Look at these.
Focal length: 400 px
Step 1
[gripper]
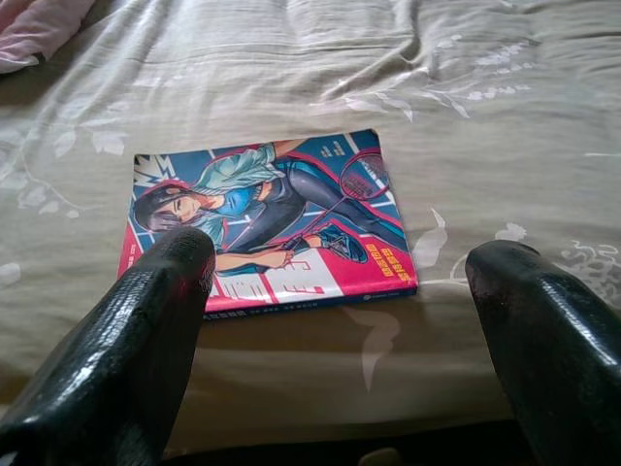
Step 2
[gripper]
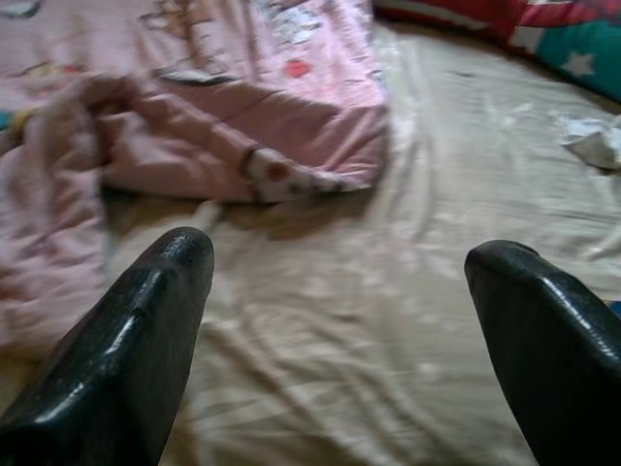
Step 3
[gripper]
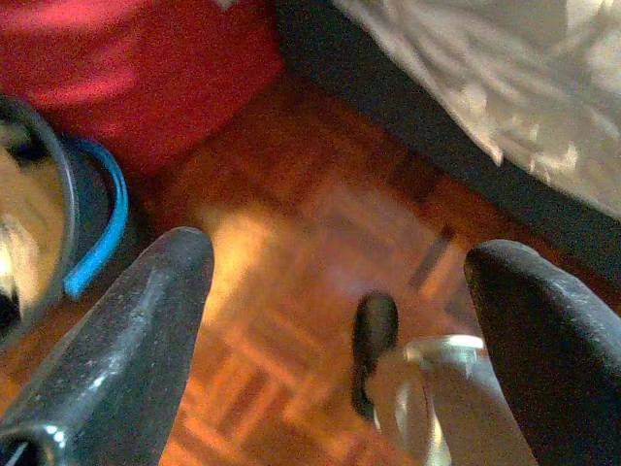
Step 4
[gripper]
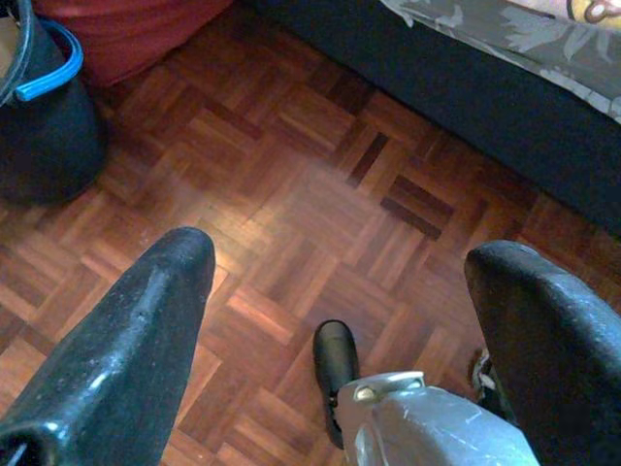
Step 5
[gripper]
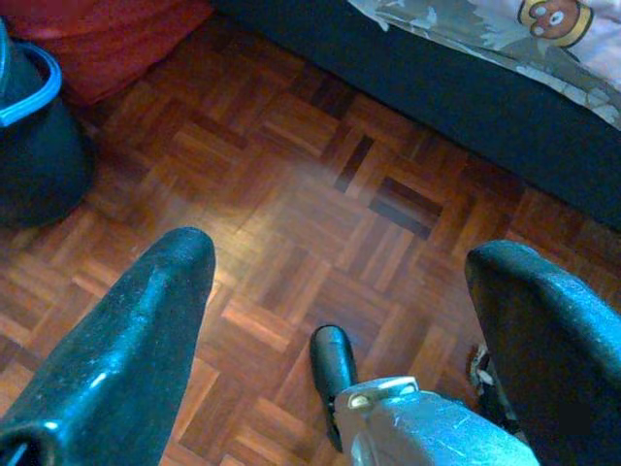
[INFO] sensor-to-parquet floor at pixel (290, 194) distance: 0.718 m
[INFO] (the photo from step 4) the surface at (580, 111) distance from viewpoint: 0.521 m
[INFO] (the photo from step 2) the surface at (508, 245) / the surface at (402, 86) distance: 0.761 m
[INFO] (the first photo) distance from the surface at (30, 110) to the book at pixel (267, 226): 0.301 m
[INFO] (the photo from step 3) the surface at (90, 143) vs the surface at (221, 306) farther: The surface at (221, 306)
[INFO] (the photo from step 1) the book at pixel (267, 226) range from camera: 0.291 m
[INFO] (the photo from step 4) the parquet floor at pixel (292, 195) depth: 0.709 m
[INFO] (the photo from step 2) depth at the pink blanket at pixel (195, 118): 0.474 m
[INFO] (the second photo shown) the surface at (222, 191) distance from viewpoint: 0.475 m
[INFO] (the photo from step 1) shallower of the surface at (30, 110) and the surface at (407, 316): The surface at (407, 316)
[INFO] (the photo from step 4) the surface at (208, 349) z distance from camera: 0.640 m
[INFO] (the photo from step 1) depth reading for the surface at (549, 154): 0.339 m
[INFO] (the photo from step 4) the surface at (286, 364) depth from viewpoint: 0.644 m
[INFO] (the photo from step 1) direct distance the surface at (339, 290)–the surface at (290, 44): 0.333 m
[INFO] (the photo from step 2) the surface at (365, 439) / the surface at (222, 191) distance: 0.311 m
